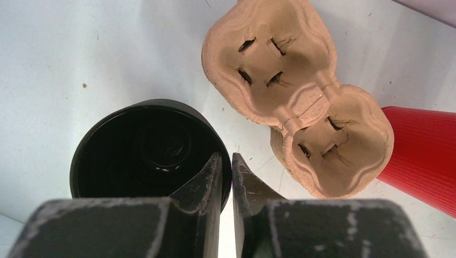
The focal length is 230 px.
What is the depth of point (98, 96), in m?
0.249
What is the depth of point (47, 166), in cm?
25.3
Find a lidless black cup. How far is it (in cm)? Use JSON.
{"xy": [146, 149], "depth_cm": 21.0}
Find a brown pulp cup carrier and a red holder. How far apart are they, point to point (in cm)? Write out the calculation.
Brown pulp cup carrier: at (270, 57), depth ≈ 23.8 cm
Red holder: at (420, 169), depth ≈ 23.7 cm
Difference across the image ≈ 19.4 cm
Depth difference = 23.8 − 23.7 = 0.1 cm
Distance = √(difference across the image² + depth difference²) = √(19.4² + 0.1²) = 19.4 cm
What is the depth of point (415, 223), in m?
0.371
